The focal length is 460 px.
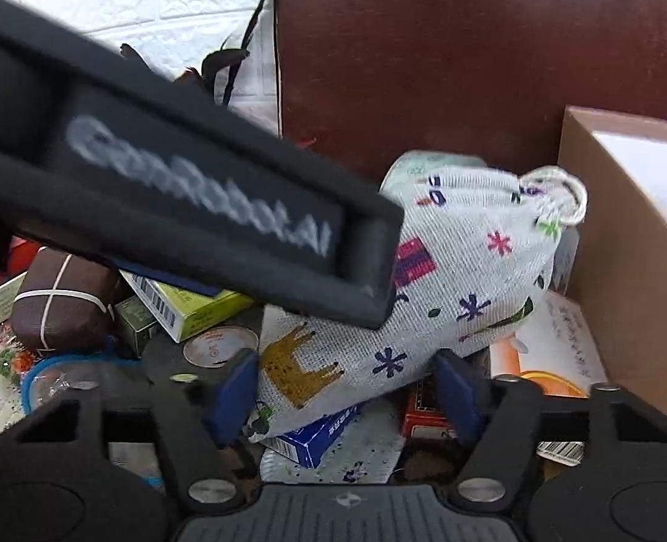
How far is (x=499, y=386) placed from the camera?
0.094 m

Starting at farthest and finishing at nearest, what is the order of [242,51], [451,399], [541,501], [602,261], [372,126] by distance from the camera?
[372,126] > [242,51] > [602,261] > [451,399] > [541,501]

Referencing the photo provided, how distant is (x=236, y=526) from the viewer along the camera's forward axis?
0.170 ft

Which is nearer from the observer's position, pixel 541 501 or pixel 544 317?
pixel 541 501

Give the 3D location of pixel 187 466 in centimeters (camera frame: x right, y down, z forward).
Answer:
(-2.3, 3.1, 6.5)

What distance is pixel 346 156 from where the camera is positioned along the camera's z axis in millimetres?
349

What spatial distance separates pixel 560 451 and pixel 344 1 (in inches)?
12.26

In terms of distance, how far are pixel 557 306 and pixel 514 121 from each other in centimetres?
15.5

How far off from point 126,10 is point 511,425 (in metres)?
0.439

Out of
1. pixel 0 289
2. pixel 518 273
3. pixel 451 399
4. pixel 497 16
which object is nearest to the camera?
pixel 451 399

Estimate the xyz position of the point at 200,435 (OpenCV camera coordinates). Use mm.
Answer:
(-23, 29, 74)

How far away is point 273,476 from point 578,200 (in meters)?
0.167

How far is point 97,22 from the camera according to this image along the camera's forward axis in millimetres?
353

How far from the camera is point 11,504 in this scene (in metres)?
0.046

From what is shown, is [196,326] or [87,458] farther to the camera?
[196,326]

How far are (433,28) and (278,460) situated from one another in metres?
0.288

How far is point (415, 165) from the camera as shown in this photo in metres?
0.282

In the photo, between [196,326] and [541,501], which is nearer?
[541,501]

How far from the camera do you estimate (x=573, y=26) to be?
256mm

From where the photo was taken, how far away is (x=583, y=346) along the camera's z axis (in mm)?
186

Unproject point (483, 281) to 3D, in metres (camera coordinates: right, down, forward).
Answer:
(0.048, 0.004, 0.140)

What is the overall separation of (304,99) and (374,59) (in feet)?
0.208

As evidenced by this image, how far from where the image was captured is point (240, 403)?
11.1 cm
